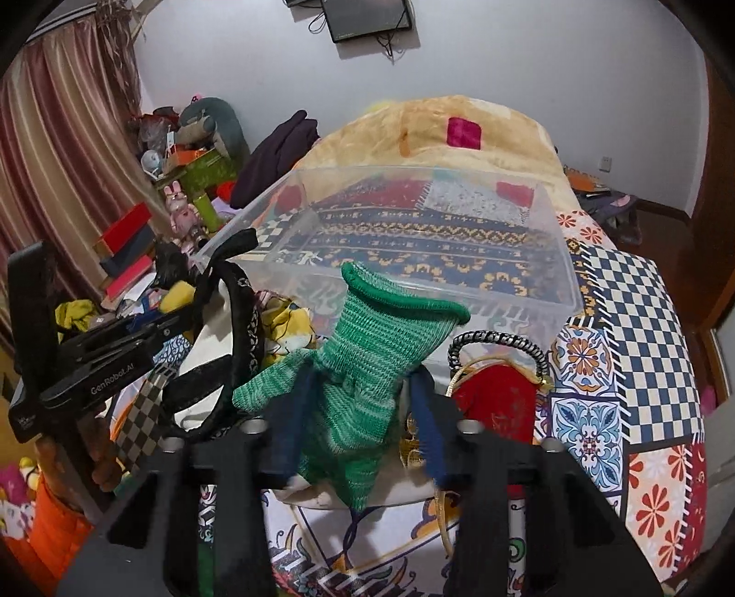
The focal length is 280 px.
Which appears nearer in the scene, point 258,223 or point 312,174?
point 258,223

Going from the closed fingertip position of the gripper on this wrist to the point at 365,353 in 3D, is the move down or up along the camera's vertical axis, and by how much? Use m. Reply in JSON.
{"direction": "up", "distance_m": 0.018}

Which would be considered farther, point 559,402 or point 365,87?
point 365,87

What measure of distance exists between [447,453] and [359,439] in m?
0.041

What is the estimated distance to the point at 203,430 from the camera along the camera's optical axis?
4.67 inches

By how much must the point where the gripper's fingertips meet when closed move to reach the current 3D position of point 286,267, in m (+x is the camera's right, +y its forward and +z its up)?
(-0.044, 0.034, 0.059)

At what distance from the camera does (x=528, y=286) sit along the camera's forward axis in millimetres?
212

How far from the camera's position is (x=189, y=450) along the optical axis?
0.209ft

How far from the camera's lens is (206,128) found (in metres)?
1.291

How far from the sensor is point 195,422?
13.0cm

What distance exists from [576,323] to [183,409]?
0.288 meters

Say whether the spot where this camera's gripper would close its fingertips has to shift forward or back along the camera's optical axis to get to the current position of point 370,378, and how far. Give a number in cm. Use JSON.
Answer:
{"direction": "back", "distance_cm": 2.4}

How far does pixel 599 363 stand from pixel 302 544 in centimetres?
23.4

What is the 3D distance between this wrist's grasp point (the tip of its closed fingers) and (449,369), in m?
0.077

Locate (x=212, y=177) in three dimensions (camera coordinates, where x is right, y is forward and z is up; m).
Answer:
(-0.867, 1.396, 0.750)

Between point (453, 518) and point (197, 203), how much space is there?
1.179 metres

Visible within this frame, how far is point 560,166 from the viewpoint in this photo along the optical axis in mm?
516

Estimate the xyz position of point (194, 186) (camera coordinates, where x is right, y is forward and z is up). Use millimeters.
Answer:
(-937, 1314, 672)

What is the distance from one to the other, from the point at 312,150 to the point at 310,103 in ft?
2.875

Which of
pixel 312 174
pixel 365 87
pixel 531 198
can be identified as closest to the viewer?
pixel 531 198

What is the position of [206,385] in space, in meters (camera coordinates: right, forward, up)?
(-0.090, 0.145, -0.047)

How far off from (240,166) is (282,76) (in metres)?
0.647

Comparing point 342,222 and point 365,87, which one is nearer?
point 342,222

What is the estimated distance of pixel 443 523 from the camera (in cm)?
11.1

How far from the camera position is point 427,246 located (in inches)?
10.64

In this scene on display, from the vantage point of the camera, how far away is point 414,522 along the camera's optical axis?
4.63 inches

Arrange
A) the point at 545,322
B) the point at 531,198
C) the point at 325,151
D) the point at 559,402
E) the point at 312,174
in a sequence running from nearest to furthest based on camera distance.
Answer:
1. the point at 545,322
2. the point at 559,402
3. the point at 531,198
4. the point at 312,174
5. the point at 325,151
